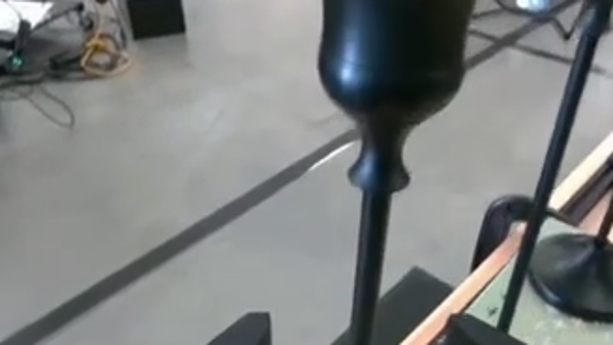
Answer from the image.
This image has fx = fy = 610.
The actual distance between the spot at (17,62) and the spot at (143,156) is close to 1.00 meters.
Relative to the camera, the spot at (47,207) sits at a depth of 2.05 meters.
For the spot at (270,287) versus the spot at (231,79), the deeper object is the spot at (231,79).
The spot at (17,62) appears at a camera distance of 2.84 meters.
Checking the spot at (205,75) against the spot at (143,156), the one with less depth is the spot at (143,156).
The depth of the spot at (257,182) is 2.16 meters.
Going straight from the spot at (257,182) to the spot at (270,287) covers 0.52 meters.
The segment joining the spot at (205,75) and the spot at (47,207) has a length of 1.05 meters.
